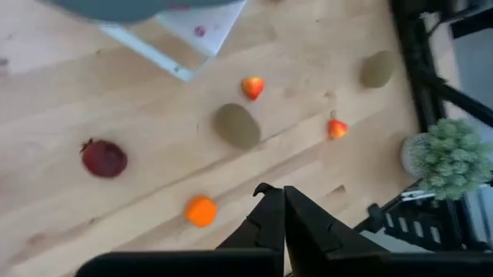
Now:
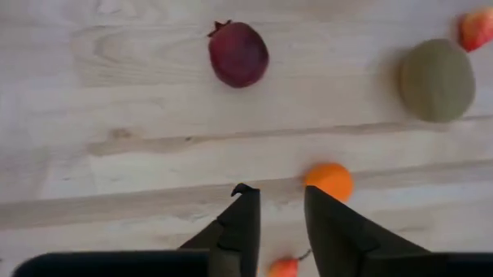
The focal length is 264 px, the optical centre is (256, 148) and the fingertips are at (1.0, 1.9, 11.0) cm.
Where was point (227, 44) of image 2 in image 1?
[93, 157]
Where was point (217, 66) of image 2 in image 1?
[91, 172]
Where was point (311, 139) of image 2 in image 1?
[179, 186]
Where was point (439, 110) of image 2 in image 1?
[244, 143]
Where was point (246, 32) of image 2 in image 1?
[103, 146]
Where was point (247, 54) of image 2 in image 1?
[109, 159]
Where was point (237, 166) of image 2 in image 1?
[135, 224]
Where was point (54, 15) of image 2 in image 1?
out of view
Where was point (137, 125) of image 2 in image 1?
[46, 228]
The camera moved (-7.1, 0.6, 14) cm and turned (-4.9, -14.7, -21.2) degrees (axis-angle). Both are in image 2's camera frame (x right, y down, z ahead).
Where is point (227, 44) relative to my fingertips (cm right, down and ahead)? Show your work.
In image 1: (93, 157)
Lens distortion: small
Without the rotation = (93, 157) rotated by (4.9, 14.7, 21.2) degrees = (184, 93)
Disparity in y = 93 − 44 = 49 px
Pixels from centre = 93 − 148 = -55 px
Depth = (focal length × move down − pixels from centre × move ahead) ÷ disparity = (264 × 0.6 − (-55) × 14) ÷ 49 = (158.4 − (-770)) ÷ 49 = 928.4 ÷ 49 = 18.9 cm
Right of the camera = (x − centre x) × depth ÷ focal length = (227 − 256) × 18.9 ÷ 264 = -2.1 cm
Down from the camera = (y − centre y) × depth ÷ focal length = (44 − 148) × 18.9 ÷ 264 = -7.4 cm
From the fingertips = (right, down, depth) − fingertips = (-2.1, -7.4, 18.9) − (1.0, 1.9, 11.0) = (-3.1, -9.3, 7.9) cm
Between the fingers? no
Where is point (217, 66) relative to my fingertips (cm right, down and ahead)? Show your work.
In image 1: (91, 172)
Lens distortion: small
Without the rotation = (91, 172) rotated by (4.9, 14.7, 21.2) degrees = (178, 105)
Disparity in x = 178 − 217 = -39 px
Pixels from centre = 178 − 256 = -78 px
Depth = (focal length × move right − pixels from centre × move ahead) ÷ disparity = (264 × (-7.1) − (-78) × 14) ÷ (-39) = (-1874.4 − (-1092)) ÷ (-39) = -782.4 ÷ (-39) = 20.1 cm
Right of the camera = (x − centre x) × depth ÷ focal length = (217 − 256) × 20.1 ÷ 264 = -3.0 cm
Down from the camera = (y − centre y) × depth ÷ focal length = (66 − 148) × 20.1 ÷ 264 = -6.2 cm
From the fingertips = (right, down, depth) − fingertips = (-3.0, -6.2, 20.1) − (1.0, 1.9, 11.0) = (-4.0, -8.1, 9.1) cm
Between the fingers? no
